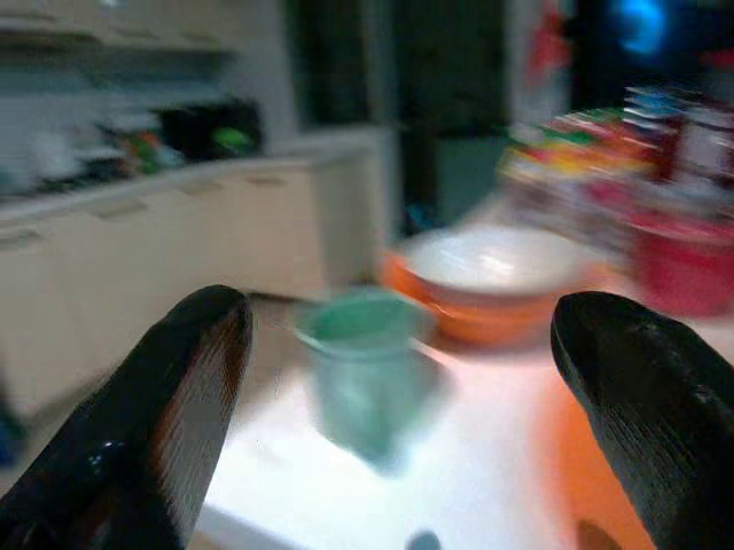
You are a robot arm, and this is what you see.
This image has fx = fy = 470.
### What distance is the spot at pixel (576, 356) from the camera at? Answer in centimetres. Just the number.
9.1

### What distance is the spot at pixel (504, 366) from the camera at? Answer in centimetres. Just the number.
35.9

### What distance is the spot at pixel (563, 157) from the camera at? Answer in centimetres. Just the number.
52.4

### What distance is the spot at pixel (645, 517) from the camera at? Answer in centimetres. Just the number.
7.4

### What distance is the spot at pixel (340, 399) from the camera at? Answer in centimetres. Just the number.
26.0

### What distance is the spot at pixel (499, 389) from the camera at? Answer in centimetres. Just the number.
33.5

